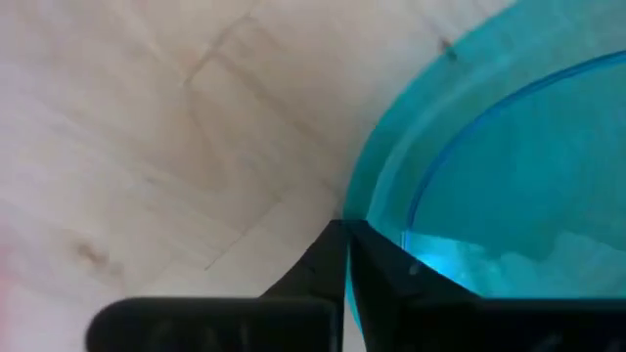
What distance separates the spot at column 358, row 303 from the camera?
9.2 centimeters
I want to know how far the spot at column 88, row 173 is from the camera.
9.4 centimeters
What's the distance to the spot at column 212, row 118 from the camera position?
9.1 centimeters
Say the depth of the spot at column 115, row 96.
8.6 centimeters
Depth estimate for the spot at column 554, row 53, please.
9.3 centimeters
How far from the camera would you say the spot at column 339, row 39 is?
8.5 centimeters
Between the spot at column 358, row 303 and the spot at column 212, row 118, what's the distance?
6.8 centimeters
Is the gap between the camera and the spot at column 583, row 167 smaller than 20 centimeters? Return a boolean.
true
